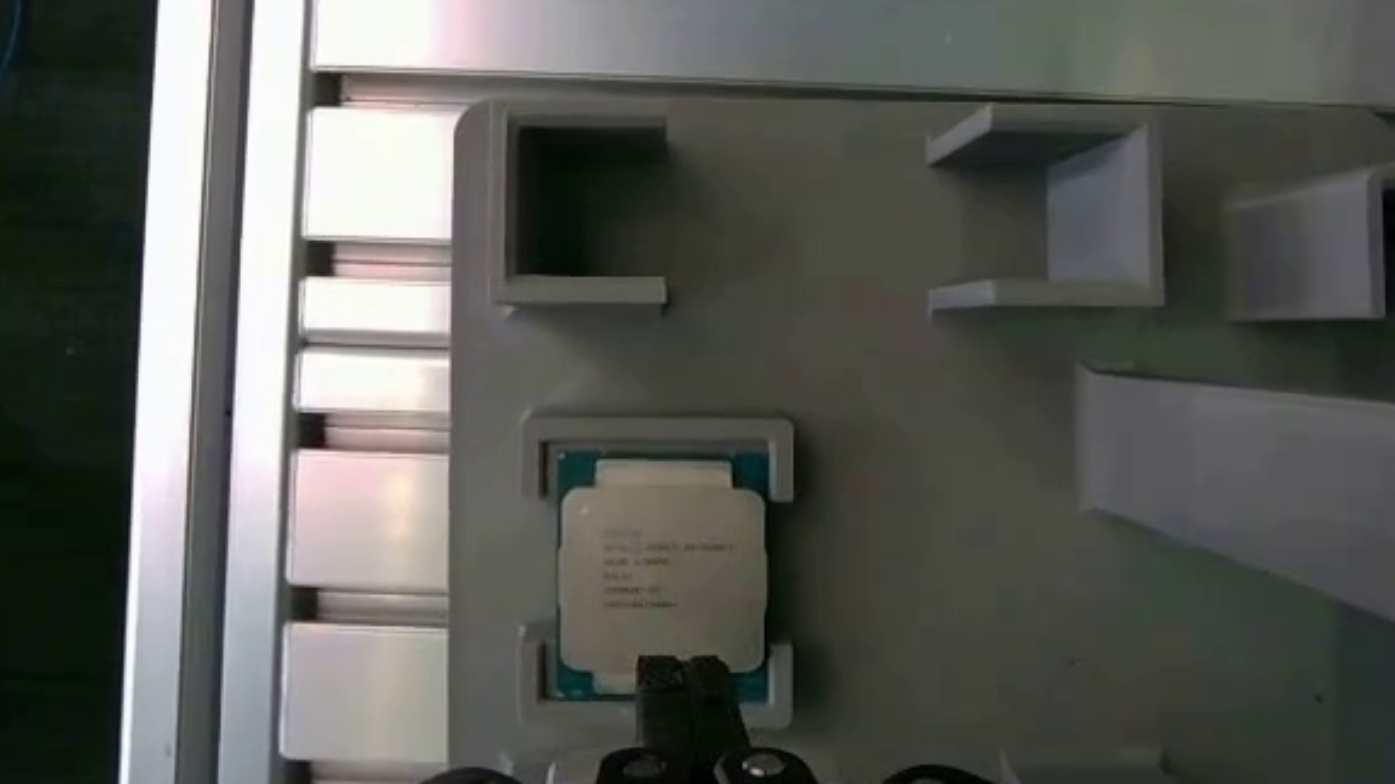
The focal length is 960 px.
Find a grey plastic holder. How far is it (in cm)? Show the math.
Location: (1323, 251)
Opposite edges: (1325, 178), (1325, 319)
Apparent span = 319 - 178 = 141 px
Real span ≈ 2.8 cm
Depth = focal length × real span / apparent span = 960 × 2.8 / 141 = 19.1 cm
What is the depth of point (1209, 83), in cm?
22.5
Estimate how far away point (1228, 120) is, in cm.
22.0
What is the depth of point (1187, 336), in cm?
21.8
